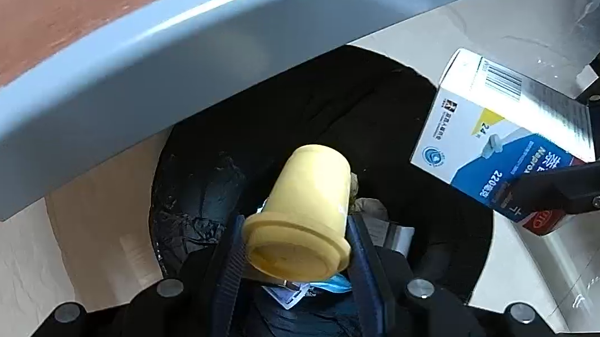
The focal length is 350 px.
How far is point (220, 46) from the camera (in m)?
0.082
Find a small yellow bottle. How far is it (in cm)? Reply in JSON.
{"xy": [305, 211], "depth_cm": 10.4}
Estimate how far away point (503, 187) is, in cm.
12.9
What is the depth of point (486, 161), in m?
0.129
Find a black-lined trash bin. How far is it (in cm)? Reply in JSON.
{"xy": [195, 190], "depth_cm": 24.1}
